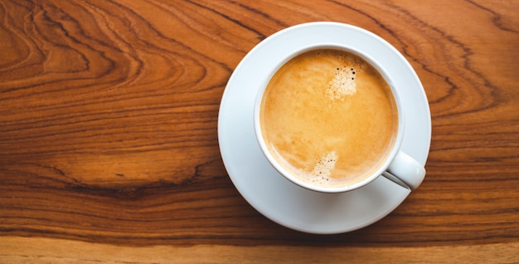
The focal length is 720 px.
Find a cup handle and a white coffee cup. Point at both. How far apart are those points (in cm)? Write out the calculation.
Cup handle: pixel (407, 170), depth ~ 47.2 cm
White coffee cup: pixel (393, 159), depth ~ 47.3 cm
Gap across the image ~ 1.1 cm
Depth gap = 47.3 - 47.2 = 0.1 cm
Straight-line distance = sqrt(gap across the image**2 + depth gap**2) = sqrt(1.1**2 + 0.1**2) = 1.1 cm
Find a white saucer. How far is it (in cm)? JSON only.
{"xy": [281, 188], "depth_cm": 51.6}
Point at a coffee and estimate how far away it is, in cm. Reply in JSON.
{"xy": [329, 117], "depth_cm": 49.0}
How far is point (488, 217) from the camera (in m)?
0.545
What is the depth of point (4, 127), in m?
0.559
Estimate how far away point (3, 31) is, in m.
0.556
